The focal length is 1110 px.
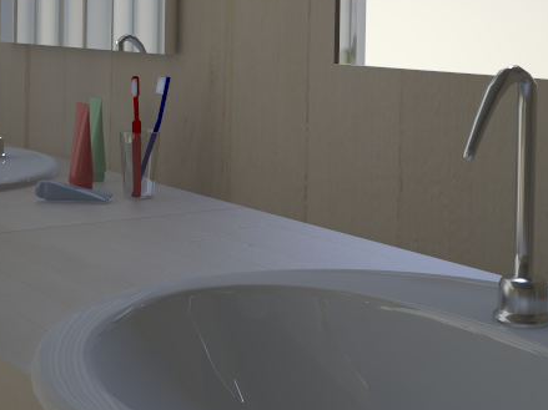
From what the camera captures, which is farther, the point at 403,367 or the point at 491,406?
the point at 403,367

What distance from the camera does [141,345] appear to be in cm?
98

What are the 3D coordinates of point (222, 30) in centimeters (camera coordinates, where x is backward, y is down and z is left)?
(-156, -25, 7)

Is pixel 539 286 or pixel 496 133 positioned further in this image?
pixel 496 133

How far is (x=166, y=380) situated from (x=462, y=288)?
286 mm

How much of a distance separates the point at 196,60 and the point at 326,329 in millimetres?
682

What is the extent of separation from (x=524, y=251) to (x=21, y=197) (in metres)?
0.88

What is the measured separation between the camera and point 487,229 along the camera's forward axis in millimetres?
1177

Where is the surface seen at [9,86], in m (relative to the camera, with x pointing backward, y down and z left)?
(-2.22, -0.24, 0.53)

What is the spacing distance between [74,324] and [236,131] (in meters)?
0.67

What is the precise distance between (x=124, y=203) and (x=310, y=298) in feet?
1.86

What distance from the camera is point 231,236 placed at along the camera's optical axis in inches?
53.2

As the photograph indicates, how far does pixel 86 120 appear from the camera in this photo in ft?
5.31

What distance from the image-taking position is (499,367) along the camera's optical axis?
93cm

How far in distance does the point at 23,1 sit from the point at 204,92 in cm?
63

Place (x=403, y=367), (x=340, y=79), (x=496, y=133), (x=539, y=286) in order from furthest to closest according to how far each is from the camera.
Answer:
(x=340, y=79) → (x=496, y=133) → (x=403, y=367) → (x=539, y=286)

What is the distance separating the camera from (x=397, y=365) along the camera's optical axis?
1011mm

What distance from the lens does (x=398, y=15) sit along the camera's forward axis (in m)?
1.26

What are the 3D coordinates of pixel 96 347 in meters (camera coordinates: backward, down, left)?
(-0.90, 0.11, 0.14)

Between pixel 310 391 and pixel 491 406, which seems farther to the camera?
pixel 310 391

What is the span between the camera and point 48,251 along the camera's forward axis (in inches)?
49.4

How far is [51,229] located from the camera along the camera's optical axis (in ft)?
4.50

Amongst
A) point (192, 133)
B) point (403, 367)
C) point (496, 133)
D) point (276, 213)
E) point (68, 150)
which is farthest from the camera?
point (68, 150)
